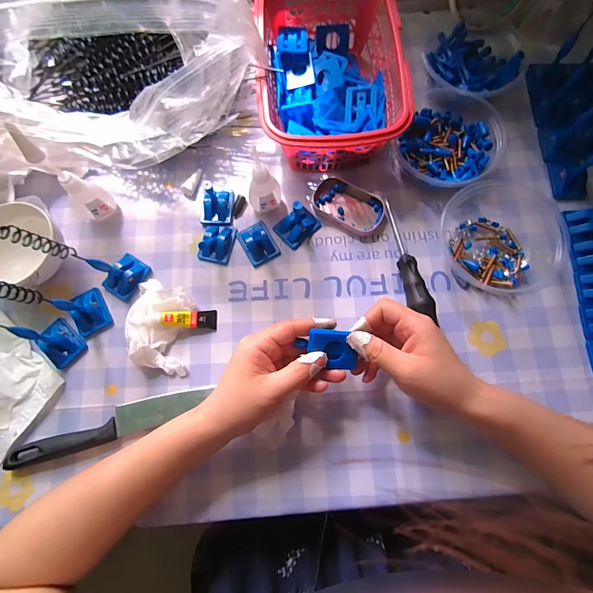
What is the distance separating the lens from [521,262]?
0.34m

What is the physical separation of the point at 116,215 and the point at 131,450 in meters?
0.26

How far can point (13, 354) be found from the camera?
13.16 inches

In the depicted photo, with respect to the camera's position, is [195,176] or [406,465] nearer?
[406,465]

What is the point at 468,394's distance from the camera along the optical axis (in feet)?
0.82

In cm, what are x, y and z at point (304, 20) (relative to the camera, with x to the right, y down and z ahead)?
(1.0, -33.3, 39.7)

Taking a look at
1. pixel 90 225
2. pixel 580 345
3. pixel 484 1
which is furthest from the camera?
pixel 484 1

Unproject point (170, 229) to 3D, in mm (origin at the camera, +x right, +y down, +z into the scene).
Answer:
(-143, -76, 372)

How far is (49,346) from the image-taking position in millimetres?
328

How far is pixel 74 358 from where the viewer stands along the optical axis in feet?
1.10

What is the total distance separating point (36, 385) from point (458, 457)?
16.28 inches

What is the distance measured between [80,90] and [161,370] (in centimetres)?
31.7

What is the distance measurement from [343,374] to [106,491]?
0.20 metres

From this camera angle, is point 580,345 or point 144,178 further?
point 144,178

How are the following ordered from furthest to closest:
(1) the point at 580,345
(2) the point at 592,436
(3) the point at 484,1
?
(3) the point at 484,1, (1) the point at 580,345, (2) the point at 592,436

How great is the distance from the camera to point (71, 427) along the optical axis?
32.2 centimetres

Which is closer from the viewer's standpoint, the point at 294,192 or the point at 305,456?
the point at 305,456

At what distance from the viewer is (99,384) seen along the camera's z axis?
1.088ft

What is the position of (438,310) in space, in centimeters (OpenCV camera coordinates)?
(14.7, 1.4, 34.1)

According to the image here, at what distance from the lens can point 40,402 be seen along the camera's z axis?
12.73 inches

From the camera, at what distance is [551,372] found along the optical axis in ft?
1.05

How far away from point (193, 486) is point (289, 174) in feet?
1.12

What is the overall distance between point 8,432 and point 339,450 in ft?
1.04
